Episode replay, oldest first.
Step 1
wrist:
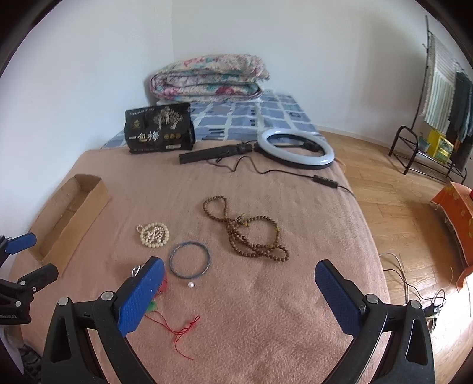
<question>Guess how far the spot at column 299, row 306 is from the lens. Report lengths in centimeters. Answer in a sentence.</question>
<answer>The range from the camera to the spot at column 299, row 306 is 22.7 centimetres.</answer>
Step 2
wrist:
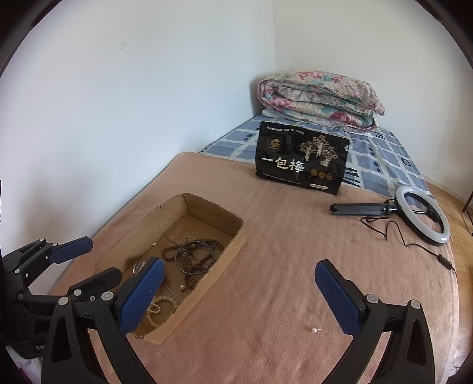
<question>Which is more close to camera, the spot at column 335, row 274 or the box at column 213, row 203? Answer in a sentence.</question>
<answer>Between the spot at column 335, row 274 and the box at column 213, row 203, the lens is nearest to the spot at column 335, row 274.</answer>
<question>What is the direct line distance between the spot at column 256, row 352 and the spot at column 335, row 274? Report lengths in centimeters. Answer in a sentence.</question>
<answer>A straight line from the spot at column 256, row 352 to the spot at column 335, row 274 would be 20.6 centimetres long.</answer>
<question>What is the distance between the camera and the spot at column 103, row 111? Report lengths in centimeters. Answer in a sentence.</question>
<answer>Relative to the camera, the spot at column 103, row 111 sits at a depth of 32.0 centimetres.</answer>
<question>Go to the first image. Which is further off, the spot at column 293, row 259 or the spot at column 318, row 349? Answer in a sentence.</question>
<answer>Of the spot at column 293, row 259 and the spot at column 318, row 349, the more distant from the viewpoint is the spot at column 293, row 259.</answer>
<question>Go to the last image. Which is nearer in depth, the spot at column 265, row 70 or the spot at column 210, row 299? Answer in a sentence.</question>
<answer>Depth-wise, of the spot at column 265, row 70 and the spot at column 210, row 299, the nearer is the spot at column 210, row 299.</answer>
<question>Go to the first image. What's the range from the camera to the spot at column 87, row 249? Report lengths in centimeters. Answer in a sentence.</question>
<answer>The spot at column 87, row 249 appears at a camera distance of 28.0 centimetres.</answer>
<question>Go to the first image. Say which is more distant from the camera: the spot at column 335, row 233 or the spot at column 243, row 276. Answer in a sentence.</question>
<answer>Of the two, the spot at column 335, row 233 and the spot at column 243, row 276, the farther is the spot at column 335, row 233.</answer>
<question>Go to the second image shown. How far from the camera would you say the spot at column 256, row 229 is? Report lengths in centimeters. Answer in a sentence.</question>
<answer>The spot at column 256, row 229 appears at a camera distance of 37.1 centimetres.</answer>
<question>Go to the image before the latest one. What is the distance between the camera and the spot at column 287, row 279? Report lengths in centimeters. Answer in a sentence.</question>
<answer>Measured from the camera, the spot at column 287, row 279 is 25.9 centimetres away.</answer>
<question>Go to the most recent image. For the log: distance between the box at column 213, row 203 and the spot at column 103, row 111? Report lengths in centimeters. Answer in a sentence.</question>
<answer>Between the box at column 213, row 203 and the spot at column 103, row 111, the distance is 37.4 centimetres.</answer>
